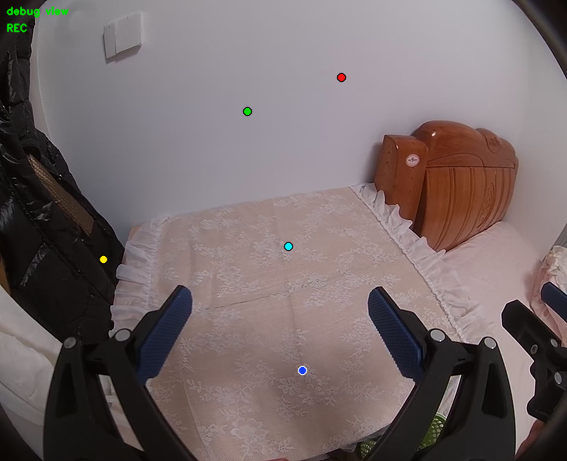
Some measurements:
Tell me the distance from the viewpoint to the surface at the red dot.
Depth: 42.6 cm.

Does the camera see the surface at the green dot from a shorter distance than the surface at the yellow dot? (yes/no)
No.

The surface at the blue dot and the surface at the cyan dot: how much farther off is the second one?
My estimate is 19.4 cm.

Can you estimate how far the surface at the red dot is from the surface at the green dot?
I get 24.9 cm.

